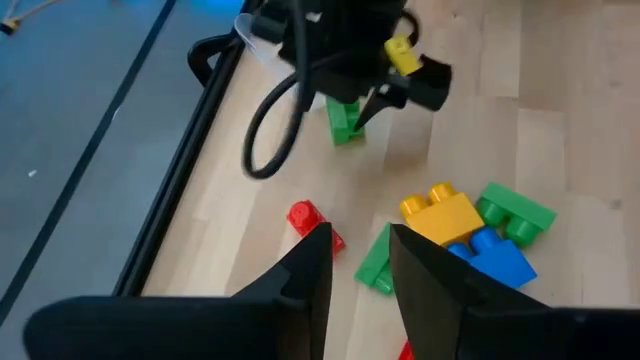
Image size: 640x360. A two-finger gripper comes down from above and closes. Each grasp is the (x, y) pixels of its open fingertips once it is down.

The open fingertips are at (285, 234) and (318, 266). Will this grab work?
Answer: No

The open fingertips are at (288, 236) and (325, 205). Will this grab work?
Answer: Yes

